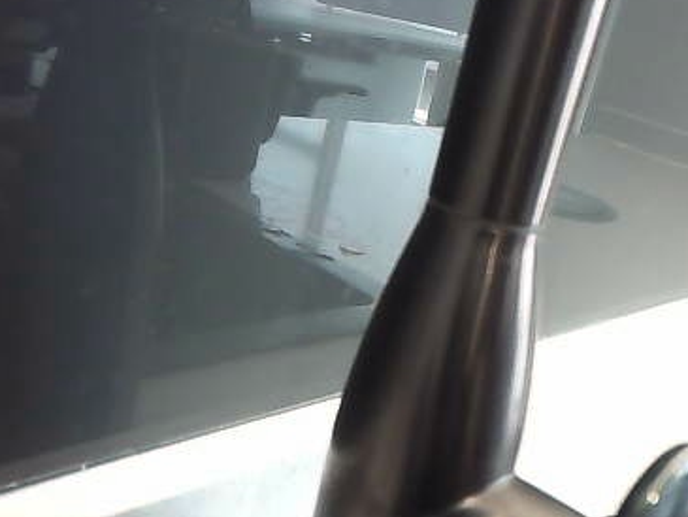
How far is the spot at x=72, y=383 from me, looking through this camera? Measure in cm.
21.3 centimeters
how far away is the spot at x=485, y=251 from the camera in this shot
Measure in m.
0.161 meters
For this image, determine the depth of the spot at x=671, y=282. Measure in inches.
18.6 inches
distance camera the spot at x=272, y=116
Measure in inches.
8.9 inches
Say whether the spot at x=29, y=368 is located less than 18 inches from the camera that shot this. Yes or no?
yes
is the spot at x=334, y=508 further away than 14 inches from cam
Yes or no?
no
